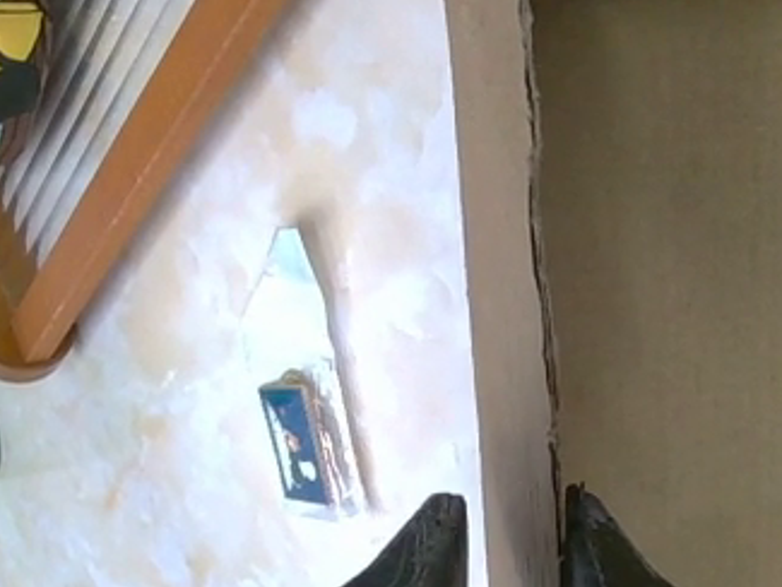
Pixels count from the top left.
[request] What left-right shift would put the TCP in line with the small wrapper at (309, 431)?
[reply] Something like 6.4 centimeters left.
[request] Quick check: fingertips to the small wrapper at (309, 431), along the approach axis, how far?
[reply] Approximately 10.0 centimeters.
